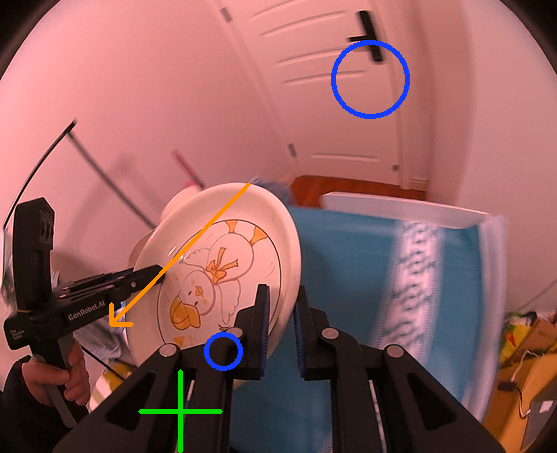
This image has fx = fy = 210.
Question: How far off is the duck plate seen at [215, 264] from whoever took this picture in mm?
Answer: roughly 171 millimetres

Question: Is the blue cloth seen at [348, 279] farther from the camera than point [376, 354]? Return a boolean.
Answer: true

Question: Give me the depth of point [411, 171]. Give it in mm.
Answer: roughly 1181 millimetres

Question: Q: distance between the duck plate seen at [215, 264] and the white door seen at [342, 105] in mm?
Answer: roughly 1291 millimetres

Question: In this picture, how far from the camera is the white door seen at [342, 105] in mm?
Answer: roughly 1061 millimetres

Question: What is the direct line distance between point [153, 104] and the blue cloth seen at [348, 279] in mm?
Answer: roughly 1005 millimetres

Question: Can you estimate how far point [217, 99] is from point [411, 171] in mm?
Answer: roughly 1288 millimetres

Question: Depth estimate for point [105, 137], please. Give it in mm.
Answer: roughly 564 millimetres

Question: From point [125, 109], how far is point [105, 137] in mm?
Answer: roughly 149 millimetres

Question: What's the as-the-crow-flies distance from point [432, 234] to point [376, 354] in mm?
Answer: roughly 236 millimetres

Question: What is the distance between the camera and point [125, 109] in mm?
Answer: roughly 596 millimetres

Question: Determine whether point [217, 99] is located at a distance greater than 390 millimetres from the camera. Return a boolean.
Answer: true

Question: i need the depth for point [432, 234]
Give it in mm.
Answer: roughly 228 millimetres

